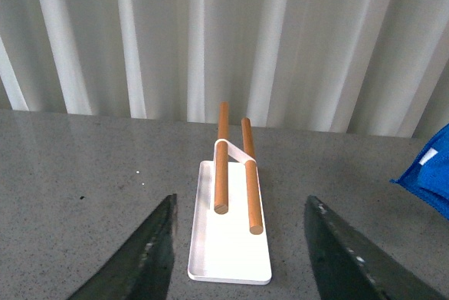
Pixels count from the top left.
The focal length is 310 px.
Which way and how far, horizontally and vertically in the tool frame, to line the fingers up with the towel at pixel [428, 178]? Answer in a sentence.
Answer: The alignment correction needed for the towel at pixel [428, 178] in the gripper's own frame is 0.249m right and 0.144m down.
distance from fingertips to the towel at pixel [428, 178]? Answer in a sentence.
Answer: The towel at pixel [428, 178] lies roughly 0.355m from the fingertips.
